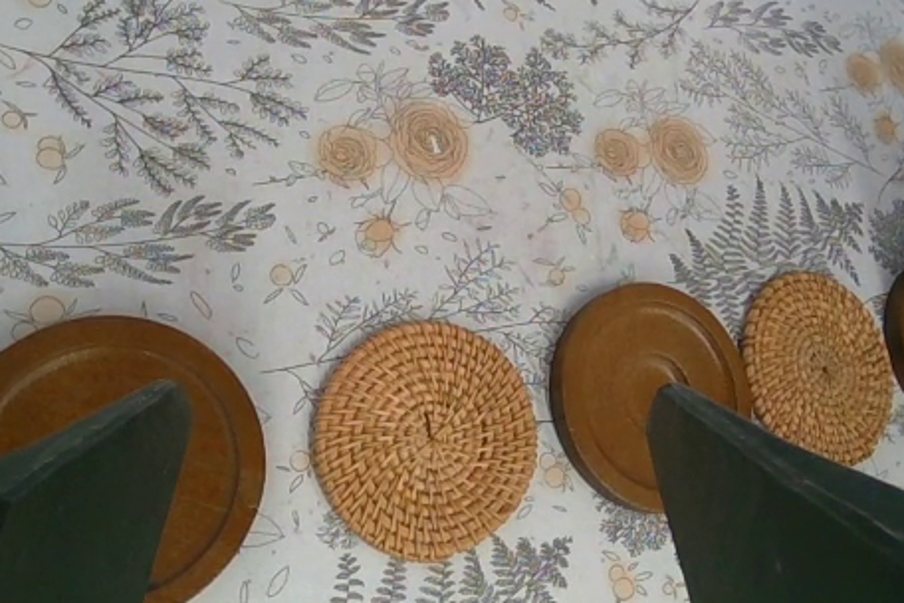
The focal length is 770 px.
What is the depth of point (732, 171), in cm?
42.9
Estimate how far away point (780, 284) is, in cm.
41.7
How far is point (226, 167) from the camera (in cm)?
32.1
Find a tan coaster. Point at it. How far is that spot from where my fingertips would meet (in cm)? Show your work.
Where the fingertips would meet: pixel (415, 401), depth: about 14.9 cm
Tan coaster: pixel (423, 443), depth: about 32.0 cm
Ahead = object depth - fingertip depth = 32.0 - 14.9 = 17.1 cm
Right of the fingertips: about -0.1 cm
Down from the fingertips: about 3.9 cm
Total distance = sqrt(ahead^2 + right^2 + down^2) = sqrt(17.1^2 + (-0.1)^2 + 3.9^2) = 17.5 cm
